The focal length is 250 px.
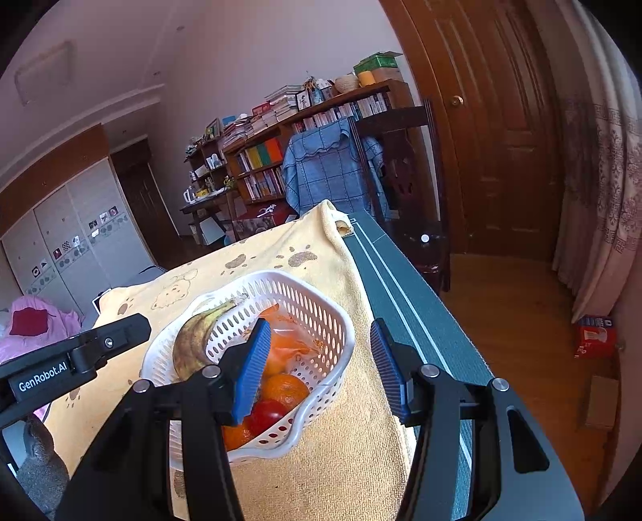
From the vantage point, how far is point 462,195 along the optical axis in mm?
1205

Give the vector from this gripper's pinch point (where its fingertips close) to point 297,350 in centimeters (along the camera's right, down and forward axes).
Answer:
(-1.8, 3.3, 5.8)

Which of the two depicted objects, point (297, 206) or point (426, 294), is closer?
point (426, 294)

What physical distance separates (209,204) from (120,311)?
1.932 metres

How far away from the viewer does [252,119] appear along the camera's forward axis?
5.064 ft

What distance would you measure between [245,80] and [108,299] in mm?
1981

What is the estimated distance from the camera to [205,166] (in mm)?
2638

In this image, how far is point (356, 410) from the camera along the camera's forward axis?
0.162 metres

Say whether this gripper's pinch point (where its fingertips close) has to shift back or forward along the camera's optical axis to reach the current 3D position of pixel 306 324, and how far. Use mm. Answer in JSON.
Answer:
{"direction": "forward", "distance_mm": 83}

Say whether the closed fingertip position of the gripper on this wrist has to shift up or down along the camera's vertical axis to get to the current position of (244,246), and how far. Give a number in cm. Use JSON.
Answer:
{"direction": "up", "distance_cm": 6.9}

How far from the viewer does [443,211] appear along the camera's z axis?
0.981 metres

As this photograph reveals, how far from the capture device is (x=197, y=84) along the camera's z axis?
199.1 cm

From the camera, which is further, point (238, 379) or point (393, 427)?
point (393, 427)

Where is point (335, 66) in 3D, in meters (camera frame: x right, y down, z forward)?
(0.102, -1.170, 1.124)

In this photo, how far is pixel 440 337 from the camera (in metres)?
0.196

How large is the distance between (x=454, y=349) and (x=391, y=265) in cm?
15.5

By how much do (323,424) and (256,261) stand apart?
304 millimetres

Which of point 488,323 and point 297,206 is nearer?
point 488,323

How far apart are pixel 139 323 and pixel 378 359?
0.453ft

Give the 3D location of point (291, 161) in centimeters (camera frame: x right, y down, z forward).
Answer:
(-15.1, -58.3, 133.8)

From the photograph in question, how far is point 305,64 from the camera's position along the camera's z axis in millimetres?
1225

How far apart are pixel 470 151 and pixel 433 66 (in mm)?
502

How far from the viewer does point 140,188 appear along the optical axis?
4191 mm

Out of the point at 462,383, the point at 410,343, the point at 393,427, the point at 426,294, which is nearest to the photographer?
the point at 462,383

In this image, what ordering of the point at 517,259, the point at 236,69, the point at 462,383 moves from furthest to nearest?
1. the point at 236,69
2. the point at 517,259
3. the point at 462,383

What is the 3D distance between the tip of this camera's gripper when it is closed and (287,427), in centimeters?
5.6

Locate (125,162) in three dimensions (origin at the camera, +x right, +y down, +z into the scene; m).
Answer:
(-3.947, -2.058, 3.605)
